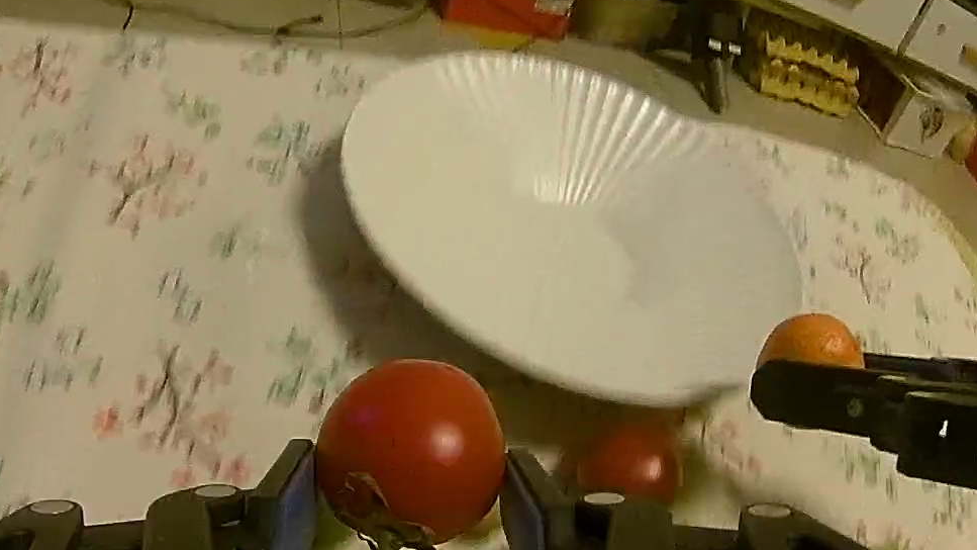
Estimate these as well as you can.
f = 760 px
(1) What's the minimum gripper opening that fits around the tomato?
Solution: The tomato is approximately 3.7 cm in width.
